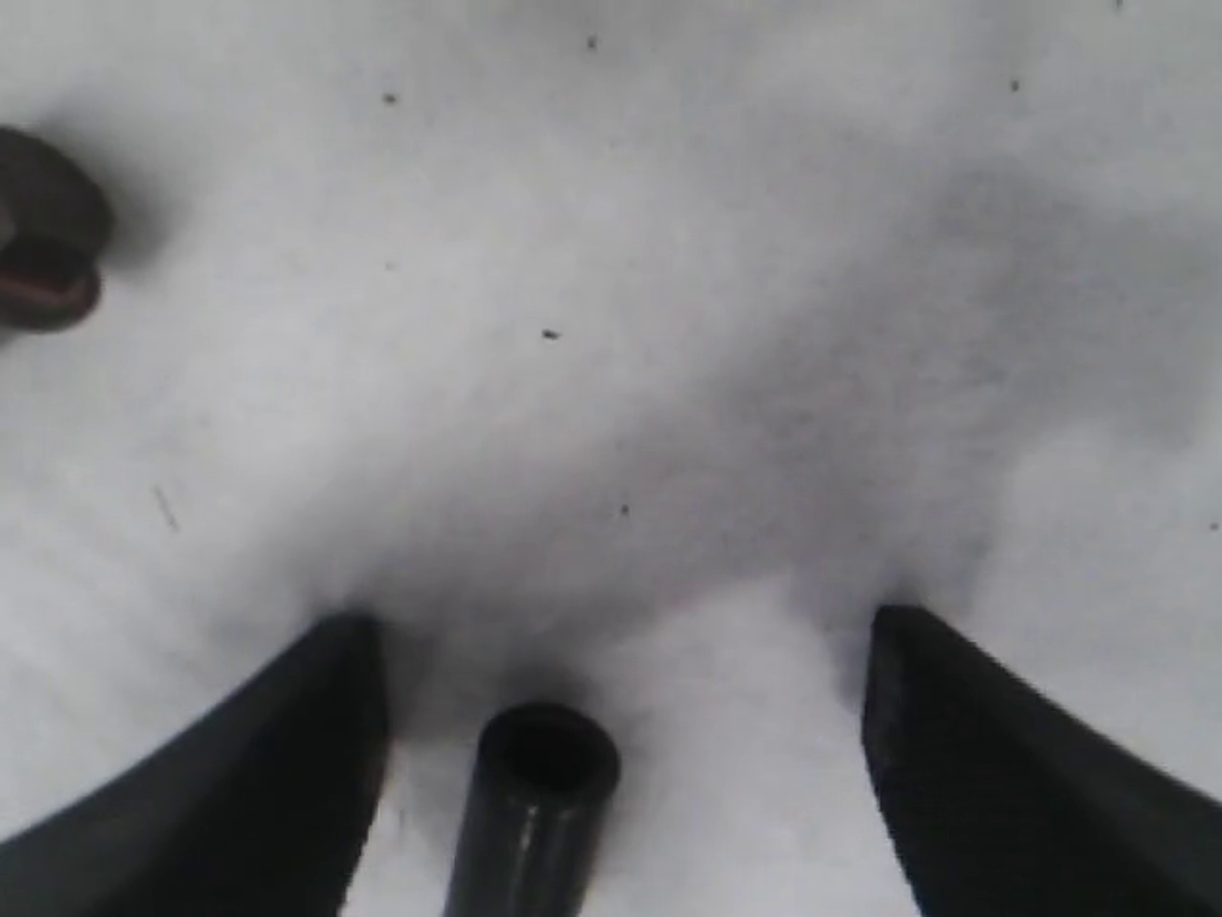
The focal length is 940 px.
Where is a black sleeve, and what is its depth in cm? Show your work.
Location: (545, 803)
Edge pixels: (467, 802), (599, 832)
Apparent size = √((599 - 467)² + (832 - 802)²) = 135 px
Physical size ≈ 1.7 cm
Depth = focal length · physical size / apparent size = 940 · 1.7 / 135 = 11.8 cm
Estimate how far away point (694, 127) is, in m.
0.103
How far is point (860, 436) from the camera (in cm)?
12.1
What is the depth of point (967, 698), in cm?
9.1
